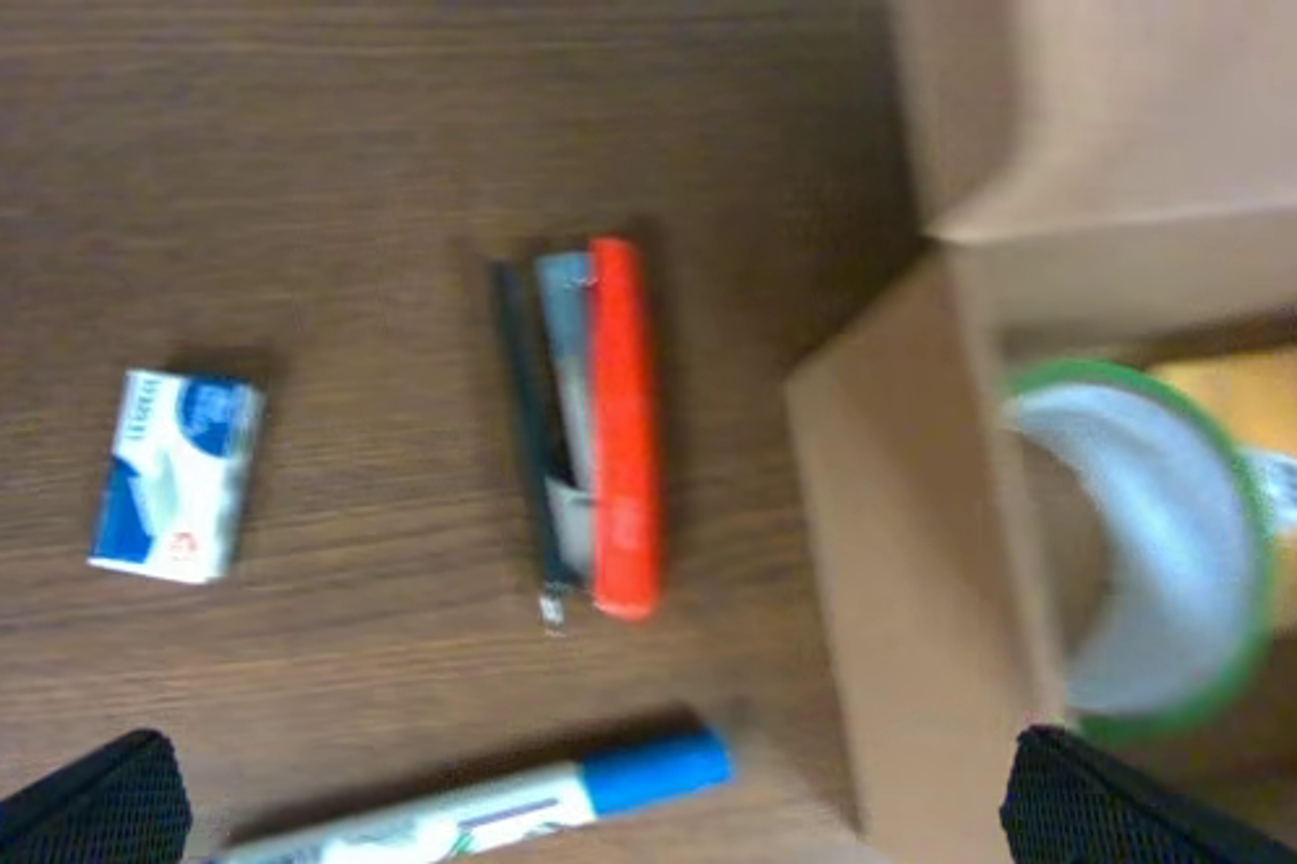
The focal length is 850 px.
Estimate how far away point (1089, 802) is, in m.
0.08
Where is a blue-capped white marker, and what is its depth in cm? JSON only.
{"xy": [463, 818], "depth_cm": 21.4}
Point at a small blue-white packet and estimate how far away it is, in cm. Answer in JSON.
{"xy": [181, 473], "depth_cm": 22.0}
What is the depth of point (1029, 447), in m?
0.25
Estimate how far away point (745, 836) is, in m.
0.23
